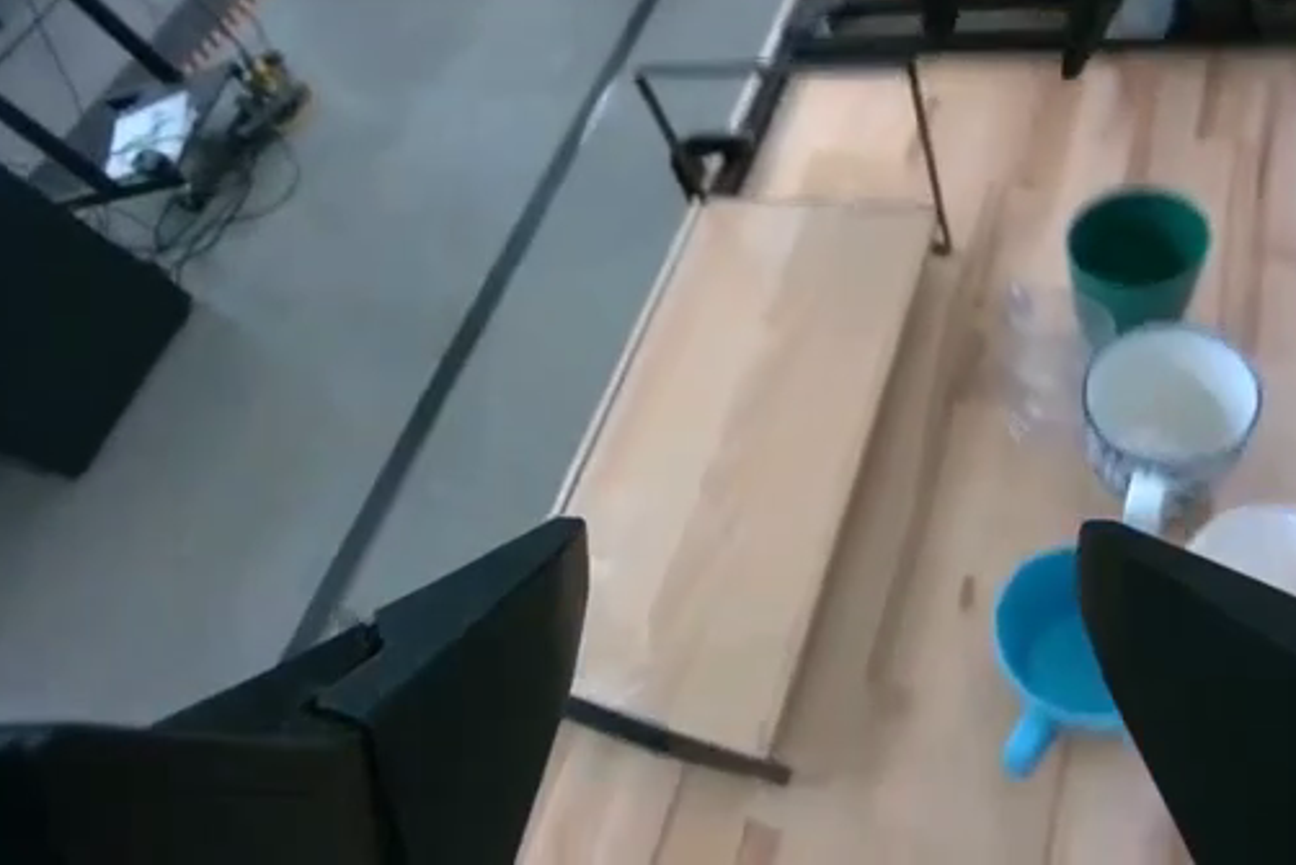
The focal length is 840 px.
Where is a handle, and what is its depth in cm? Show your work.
Position in the image: (1036, 732)
Endpoints: (1010, 772), (1044, 715)
Size in the image = sqrt((1044 - 1010)**2 + (772 - 715)**2) = 66 px
True size ~ 3.2 cm
Distance from the camera = focal length * true size / size in the image = 840 * 3.2 / 66 = 40.7 cm
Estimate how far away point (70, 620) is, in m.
1.993
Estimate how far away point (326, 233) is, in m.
2.422
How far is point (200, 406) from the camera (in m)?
2.223
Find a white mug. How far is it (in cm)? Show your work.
Position in the image: (1173, 388)
Endpoints: (1093, 466), (1241, 357)
Size in the image = sqrt((1241 - 1093)**2 + (466 - 357)**2) = 184 px
True size ~ 9.2 cm
Distance from the camera = focal length * true size / size in the image = 840 * 9.2 / 184 = 42.0 cm
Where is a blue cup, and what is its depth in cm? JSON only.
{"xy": [1046, 654], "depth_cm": 47.8}
